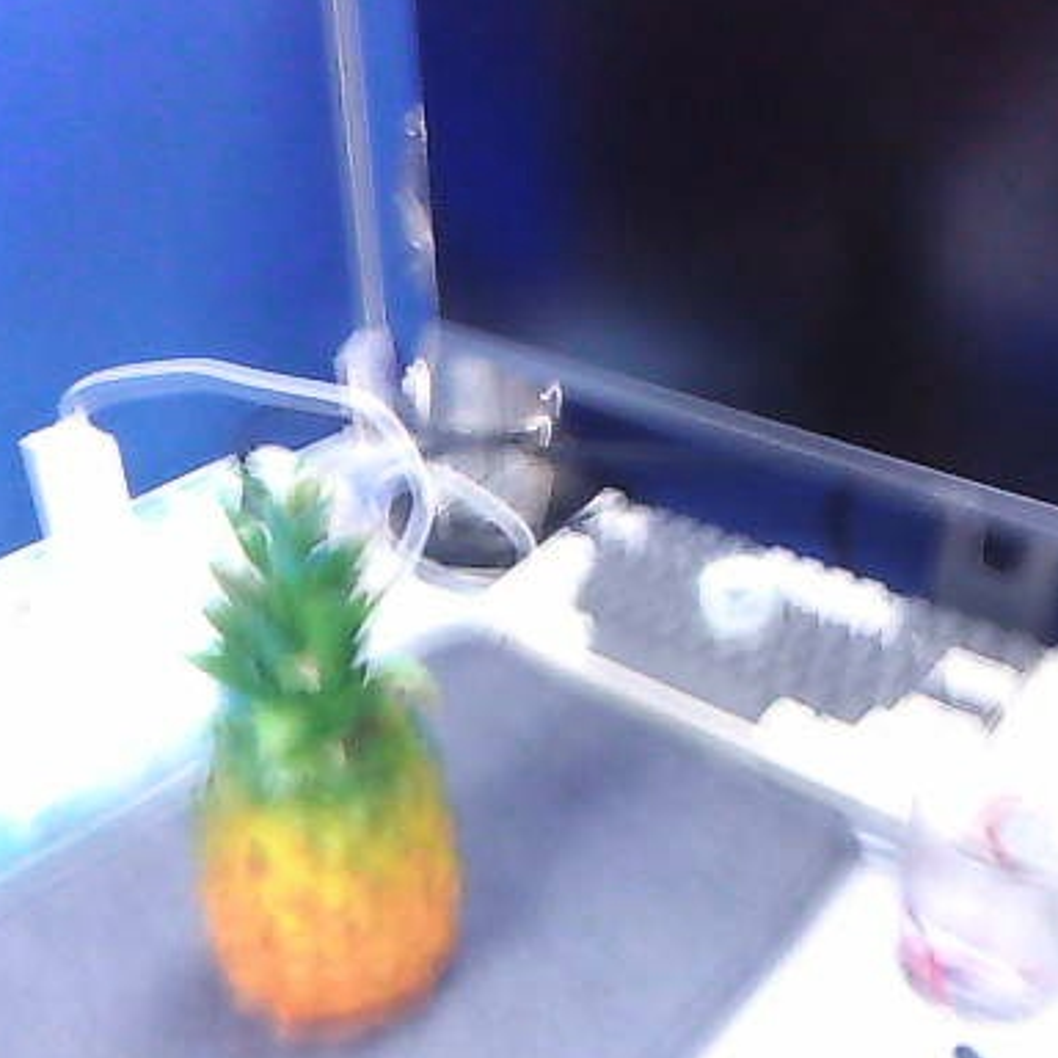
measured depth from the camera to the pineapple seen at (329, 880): 45.5 cm
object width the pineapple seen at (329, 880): 7.9 cm
